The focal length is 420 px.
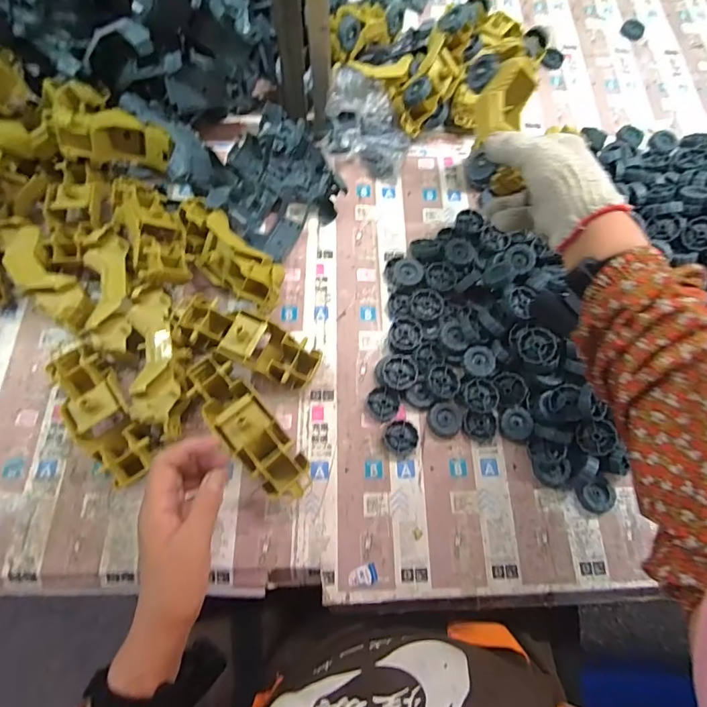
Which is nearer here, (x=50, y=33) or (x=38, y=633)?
(x=50, y=33)

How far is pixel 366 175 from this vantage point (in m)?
0.604

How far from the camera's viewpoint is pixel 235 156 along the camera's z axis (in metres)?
0.570

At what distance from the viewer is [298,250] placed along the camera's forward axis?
21.92 inches

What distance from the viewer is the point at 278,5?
0.465m

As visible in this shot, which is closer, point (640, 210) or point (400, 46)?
point (640, 210)

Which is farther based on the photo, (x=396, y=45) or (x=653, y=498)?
(x=396, y=45)

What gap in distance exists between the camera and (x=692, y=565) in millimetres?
250

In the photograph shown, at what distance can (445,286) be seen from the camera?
0.532 m

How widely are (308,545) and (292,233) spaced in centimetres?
38.4

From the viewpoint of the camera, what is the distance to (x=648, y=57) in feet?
2.405

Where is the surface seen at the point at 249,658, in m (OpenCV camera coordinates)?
(-0.110, 0.321, 0.443)

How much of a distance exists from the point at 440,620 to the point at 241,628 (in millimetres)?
220

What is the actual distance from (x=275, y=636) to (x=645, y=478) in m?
0.402

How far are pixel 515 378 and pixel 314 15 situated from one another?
466mm

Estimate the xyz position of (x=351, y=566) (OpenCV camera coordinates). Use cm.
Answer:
(-0.2, 22.0, 43.5)

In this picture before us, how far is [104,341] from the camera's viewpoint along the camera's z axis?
0.460m

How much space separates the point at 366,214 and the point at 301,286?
0.145m

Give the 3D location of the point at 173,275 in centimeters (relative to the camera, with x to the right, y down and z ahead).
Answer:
(-20.6, -8.9, 48.1)

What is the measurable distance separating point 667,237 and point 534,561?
1.433ft

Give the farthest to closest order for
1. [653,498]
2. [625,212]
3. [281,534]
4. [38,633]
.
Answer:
[38,633], [281,534], [625,212], [653,498]

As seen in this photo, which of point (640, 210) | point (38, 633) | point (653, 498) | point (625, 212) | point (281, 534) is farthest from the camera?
point (38, 633)

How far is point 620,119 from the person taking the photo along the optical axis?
67.9 cm
